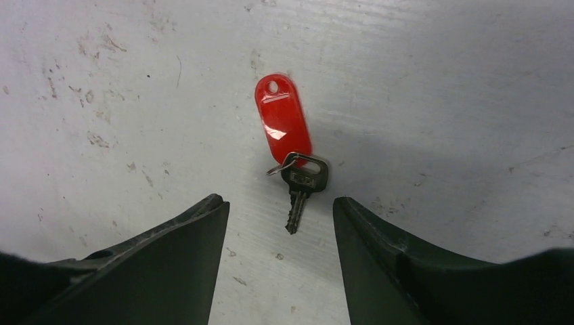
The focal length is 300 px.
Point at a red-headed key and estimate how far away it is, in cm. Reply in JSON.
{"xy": [277, 103], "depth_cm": 14.8}
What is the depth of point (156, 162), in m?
0.200
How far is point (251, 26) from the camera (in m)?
0.141
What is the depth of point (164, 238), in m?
0.085
